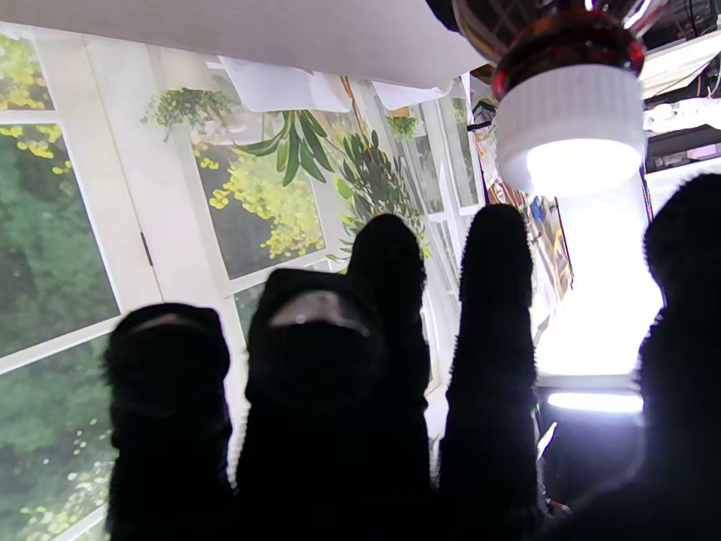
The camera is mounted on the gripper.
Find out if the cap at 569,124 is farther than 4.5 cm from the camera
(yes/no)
yes
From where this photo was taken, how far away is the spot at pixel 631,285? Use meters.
Around 3.110 m.
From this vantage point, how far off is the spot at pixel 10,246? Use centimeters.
34.7 cm.
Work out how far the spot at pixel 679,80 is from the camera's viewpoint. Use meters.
The depth is 1.965 m.
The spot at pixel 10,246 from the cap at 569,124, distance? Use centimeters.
roughly 43.6 cm
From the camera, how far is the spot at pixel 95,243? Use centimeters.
I'd estimate 40.1 cm.
